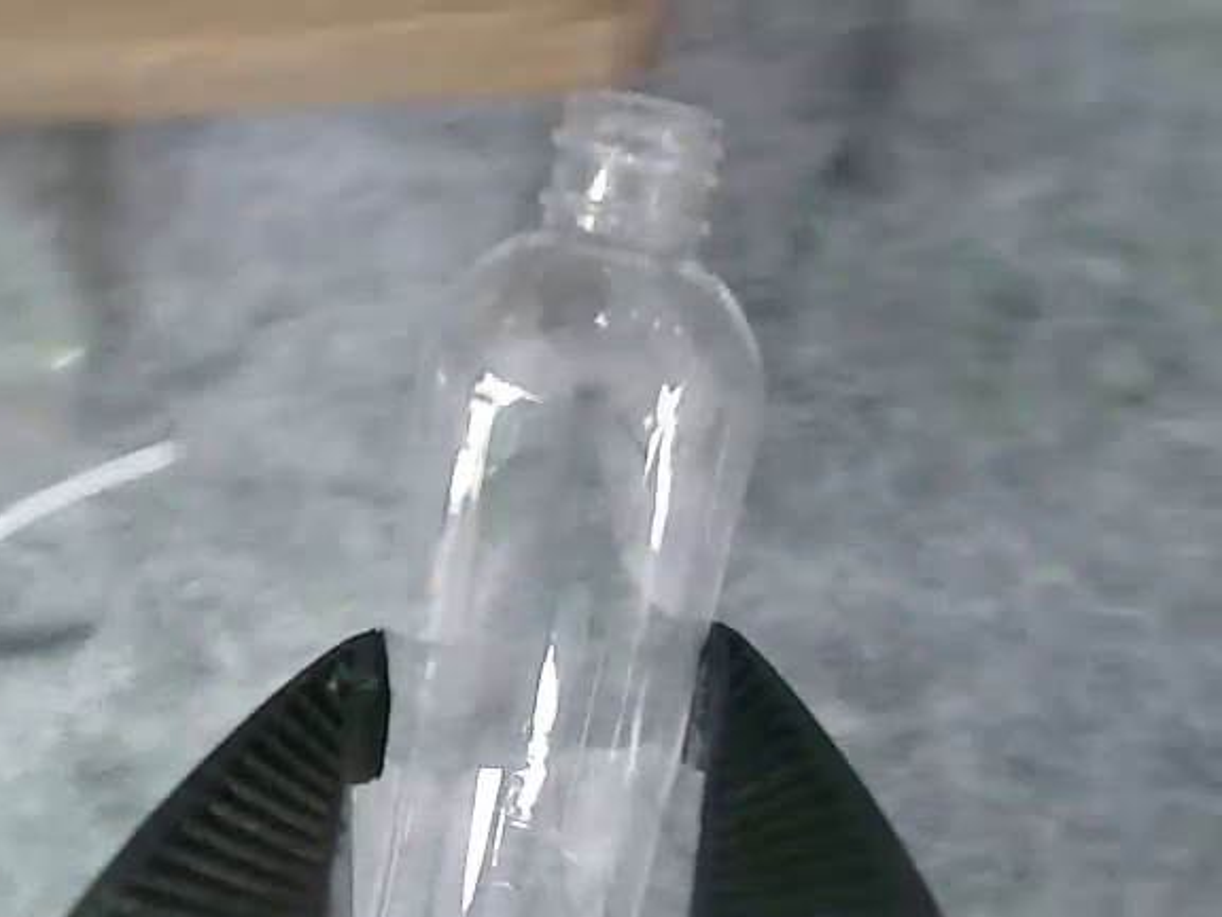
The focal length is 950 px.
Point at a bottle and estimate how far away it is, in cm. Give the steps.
Pixel: (588, 429)
Edge pixels: (408, 536), (720, 585)
Apparent span = sqrt((720 - 408)^2 + (585 - 536)^2) = 316 px
Real span: about 4.6 cm
Distance from the camera = focal length * real span / apparent span = 950 * 4.6 / 316 = 13.8 cm
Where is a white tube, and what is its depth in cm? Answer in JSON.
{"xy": [164, 455], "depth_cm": 14.4}
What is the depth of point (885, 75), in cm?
12.1
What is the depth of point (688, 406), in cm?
13.1
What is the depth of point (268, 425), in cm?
14.2
